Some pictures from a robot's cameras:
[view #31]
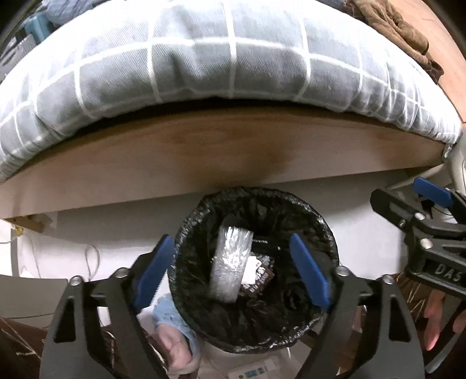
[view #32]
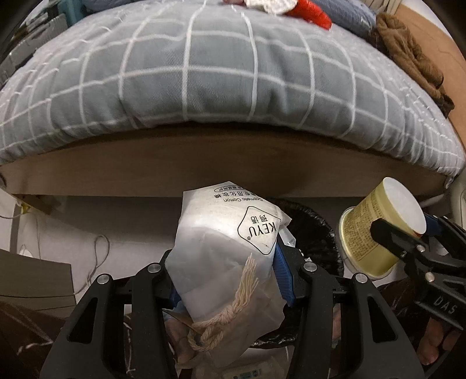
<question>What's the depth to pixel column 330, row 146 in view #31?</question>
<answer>approx. 21.2 centimeters</answer>
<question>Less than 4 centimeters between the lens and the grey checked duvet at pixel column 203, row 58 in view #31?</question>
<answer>nope</answer>
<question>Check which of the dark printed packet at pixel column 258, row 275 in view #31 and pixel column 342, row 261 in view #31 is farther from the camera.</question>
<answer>pixel column 342, row 261 in view #31</answer>
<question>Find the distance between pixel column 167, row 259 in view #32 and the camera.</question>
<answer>approx. 8.2 centimeters</answer>
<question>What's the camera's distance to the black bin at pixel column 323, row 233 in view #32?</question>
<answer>approx. 32.3 centimeters</answer>
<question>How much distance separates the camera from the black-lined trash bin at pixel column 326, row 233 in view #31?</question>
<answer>approx. 27.6 centimeters</answer>
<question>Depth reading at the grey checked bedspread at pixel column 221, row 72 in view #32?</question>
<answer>approx. 10.2 centimeters</answer>
